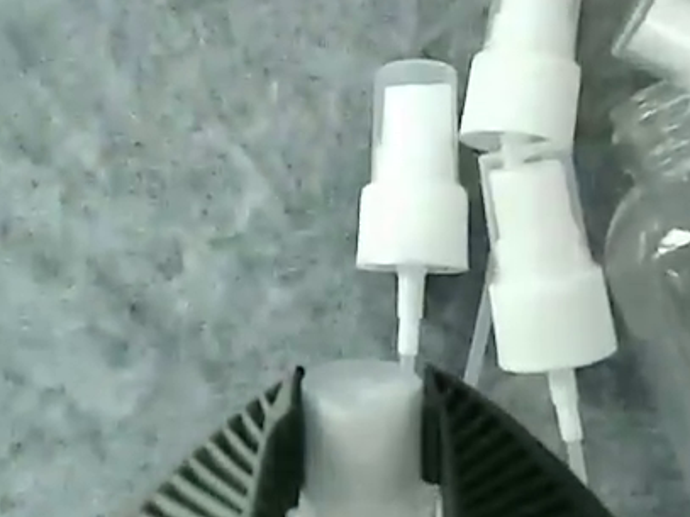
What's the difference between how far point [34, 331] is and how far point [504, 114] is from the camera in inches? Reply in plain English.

The extra depth of point [34, 331] over point [504, 114] is 1.2 inches.

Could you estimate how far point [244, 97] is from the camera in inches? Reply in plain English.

The camera is separated from point [244, 97] by 6.7 inches.

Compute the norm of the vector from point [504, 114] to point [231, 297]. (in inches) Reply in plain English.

The direct distance between point [504, 114] and point [231, 297] works out to 2.7 inches.

